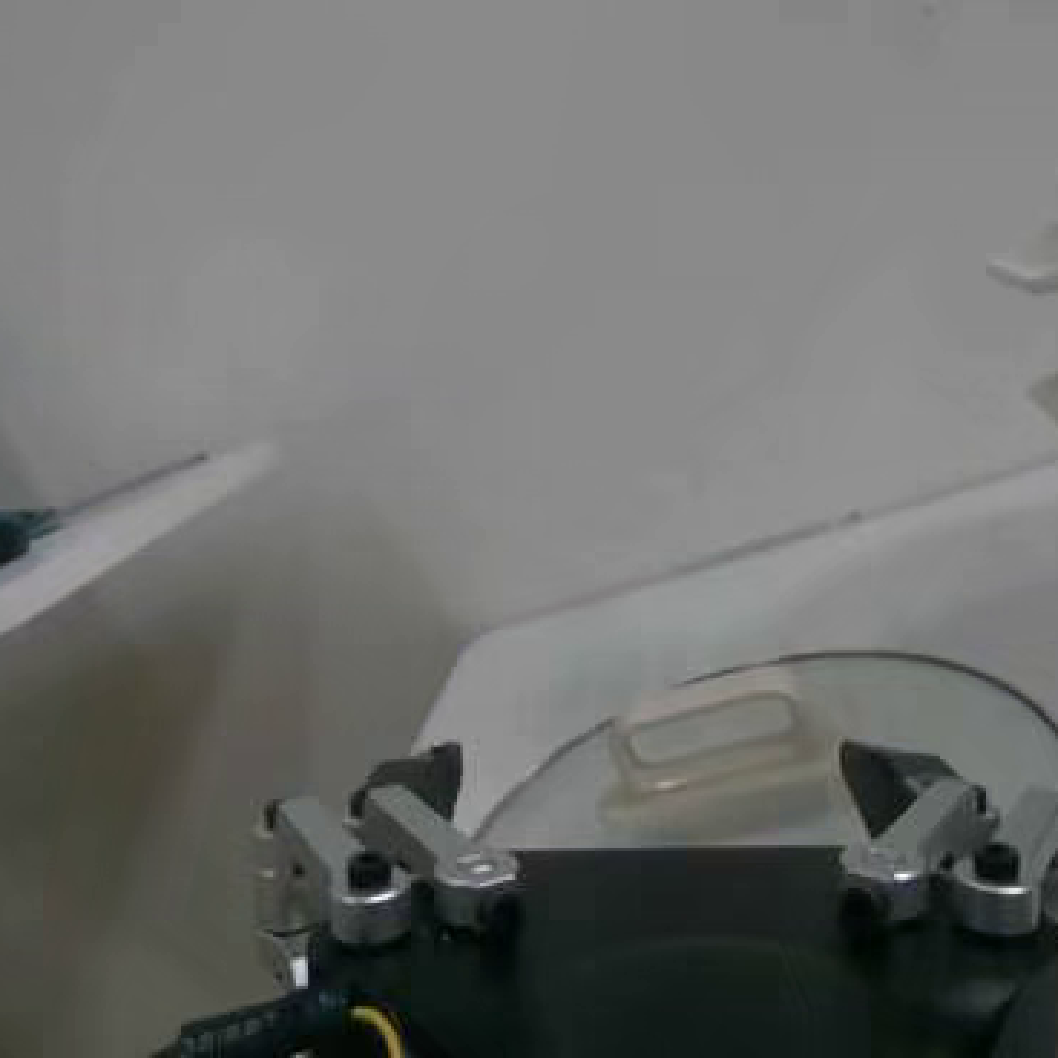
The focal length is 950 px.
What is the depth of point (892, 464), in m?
0.710
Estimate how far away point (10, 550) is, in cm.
47.9
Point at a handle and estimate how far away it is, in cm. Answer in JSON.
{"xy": [789, 743], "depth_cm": 40.4}
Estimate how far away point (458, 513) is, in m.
0.758
